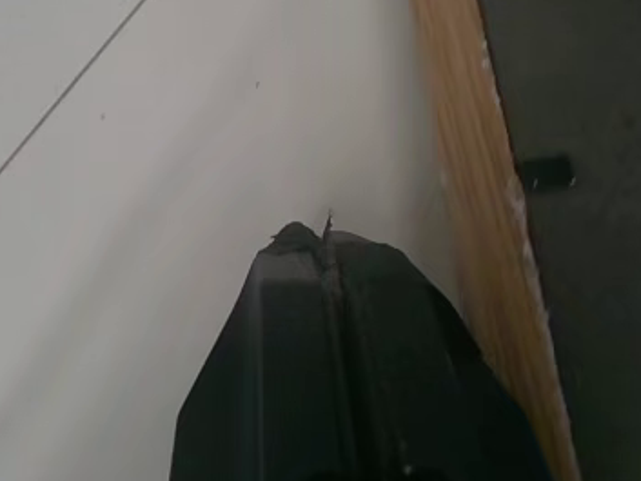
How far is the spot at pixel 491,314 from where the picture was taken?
The spot at pixel 491,314 sits about 0.086 metres away.

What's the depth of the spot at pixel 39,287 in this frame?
0.139 metres.

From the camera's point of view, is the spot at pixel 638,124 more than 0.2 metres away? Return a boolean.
false

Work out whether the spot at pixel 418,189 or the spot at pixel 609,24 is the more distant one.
Probably the spot at pixel 418,189.

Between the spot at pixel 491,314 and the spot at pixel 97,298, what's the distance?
About 0.079 metres, straight-line.

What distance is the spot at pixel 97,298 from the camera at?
Its depth is about 0.135 metres.

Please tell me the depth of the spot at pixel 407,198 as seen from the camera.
Its depth is about 0.123 metres.

